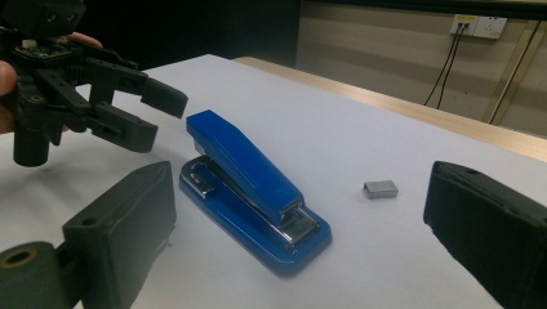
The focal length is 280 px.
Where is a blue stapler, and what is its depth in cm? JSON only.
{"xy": [234, 183], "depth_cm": 20.7}
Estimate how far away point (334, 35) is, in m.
1.427
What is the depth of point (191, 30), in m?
0.852
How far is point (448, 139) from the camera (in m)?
0.298
